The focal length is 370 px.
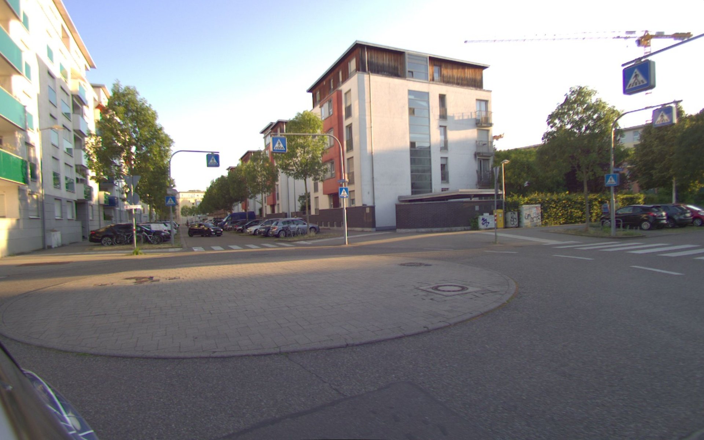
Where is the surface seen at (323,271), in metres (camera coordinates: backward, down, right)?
(-9.63, 1.36, -0.60)

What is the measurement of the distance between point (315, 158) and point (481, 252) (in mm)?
13463

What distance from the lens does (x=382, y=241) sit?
69.8 feet

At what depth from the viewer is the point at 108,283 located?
341 inches

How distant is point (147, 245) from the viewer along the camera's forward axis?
76.6 feet

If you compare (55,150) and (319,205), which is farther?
(319,205)

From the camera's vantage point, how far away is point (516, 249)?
49.0 feet

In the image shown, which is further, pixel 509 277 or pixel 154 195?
pixel 154 195

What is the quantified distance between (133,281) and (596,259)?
13.0m

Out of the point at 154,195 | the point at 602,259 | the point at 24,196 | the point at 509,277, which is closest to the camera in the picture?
the point at 509,277

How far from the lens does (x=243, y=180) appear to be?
47360 millimetres

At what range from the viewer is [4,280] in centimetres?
1044

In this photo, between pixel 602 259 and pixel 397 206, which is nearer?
pixel 602 259

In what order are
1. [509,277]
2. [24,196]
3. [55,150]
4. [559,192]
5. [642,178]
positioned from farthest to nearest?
[642,178]
[559,192]
[55,150]
[24,196]
[509,277]

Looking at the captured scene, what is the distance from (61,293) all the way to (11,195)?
1653cm

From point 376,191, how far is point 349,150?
14.6ft

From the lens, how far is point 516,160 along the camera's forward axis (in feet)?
102

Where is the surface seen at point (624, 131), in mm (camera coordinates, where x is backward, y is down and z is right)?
(-20245, -4690, 15400)

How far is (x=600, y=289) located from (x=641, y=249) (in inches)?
340

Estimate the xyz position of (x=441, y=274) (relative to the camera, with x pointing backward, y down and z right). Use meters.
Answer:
(-8.52, 1.26, 2.21)

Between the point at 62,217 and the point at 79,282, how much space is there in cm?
2236

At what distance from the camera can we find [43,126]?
23.3m

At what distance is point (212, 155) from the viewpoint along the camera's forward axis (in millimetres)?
24484
